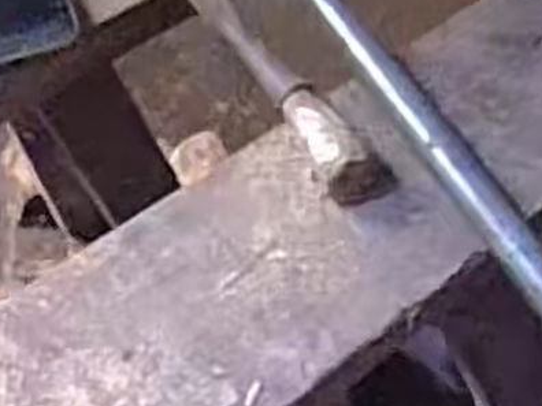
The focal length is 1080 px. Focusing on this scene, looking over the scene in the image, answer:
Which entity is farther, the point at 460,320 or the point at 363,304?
the point at 460,320

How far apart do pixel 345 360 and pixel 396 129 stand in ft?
0.432

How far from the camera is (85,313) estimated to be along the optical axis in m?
0.505

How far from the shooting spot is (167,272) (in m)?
0.516

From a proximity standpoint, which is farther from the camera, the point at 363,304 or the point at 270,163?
the point at 270,163

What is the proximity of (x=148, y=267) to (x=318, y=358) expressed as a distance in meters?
0.098

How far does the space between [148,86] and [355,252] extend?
767 millimetres

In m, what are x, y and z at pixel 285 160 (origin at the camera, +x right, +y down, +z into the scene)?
(0.007, -0.022, 0.555)

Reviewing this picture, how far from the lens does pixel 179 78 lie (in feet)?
4.057

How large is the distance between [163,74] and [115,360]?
2.572ft

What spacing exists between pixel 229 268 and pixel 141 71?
29.92 inches

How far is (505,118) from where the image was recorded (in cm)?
56.0

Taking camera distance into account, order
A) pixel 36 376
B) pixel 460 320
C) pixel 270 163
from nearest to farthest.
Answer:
1. pixel 36 376
2. pixel 270 163
3. pixel 460 320

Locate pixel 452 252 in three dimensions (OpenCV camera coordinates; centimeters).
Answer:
(8.5, 2.3, 50.5)

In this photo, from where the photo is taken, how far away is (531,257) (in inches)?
18.75

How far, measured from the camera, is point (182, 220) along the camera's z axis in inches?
21.01

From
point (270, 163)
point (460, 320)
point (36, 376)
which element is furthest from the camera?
point (460, 320)

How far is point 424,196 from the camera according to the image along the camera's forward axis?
535 mm

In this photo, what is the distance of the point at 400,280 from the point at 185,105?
2.523ft

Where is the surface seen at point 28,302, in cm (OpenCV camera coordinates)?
(-11.3, 4.6, 51.4)

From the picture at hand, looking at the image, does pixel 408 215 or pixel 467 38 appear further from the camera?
pixel 467 38

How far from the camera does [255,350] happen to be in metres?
0.480

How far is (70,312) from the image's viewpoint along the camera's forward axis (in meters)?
0.506
